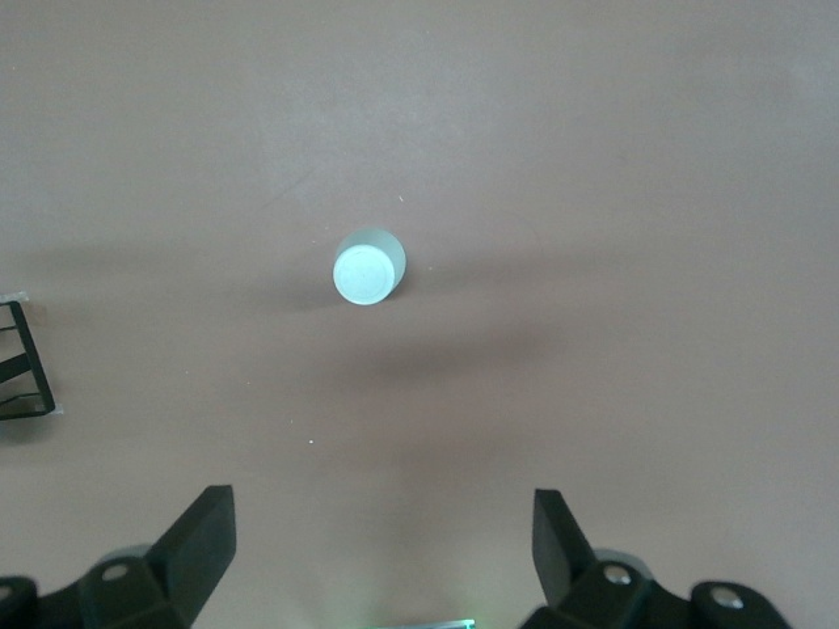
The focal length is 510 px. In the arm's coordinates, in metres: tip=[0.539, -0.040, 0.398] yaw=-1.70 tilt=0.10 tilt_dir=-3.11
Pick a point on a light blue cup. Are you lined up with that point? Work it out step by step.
Light blue cup: pixel (369, 271)
Where the gripper would land: (402, 292)
Offset right in the picture ≈ -0.030 m
Offset up in the picture ≈ 0.033 m
Picture right, in the arm's axes = (cos(yaw), sin(yaw)) = (cos(-1.70), sin(-1.70)) = (-0.129, -0.992)
Picture up, in the arm's axes = (-sin(yaw), cos(yaw)) = (0.992, -0.129)
Move = offset right × picture right + offset up × picture up = -0.030 × (-0.129, -0.992) + 0.033 × (0.992, -0.129) = (0.037, 0.026) m
New position = tip + move = (0.539, -0.040) + (0.037, 0.026) = (0.576, -0.014) m
Length of the move = √(0.037² + 0.026²) = 0.045 m
Lined up (within 0.02 m)? 0.045 ≥ 0.02, so no
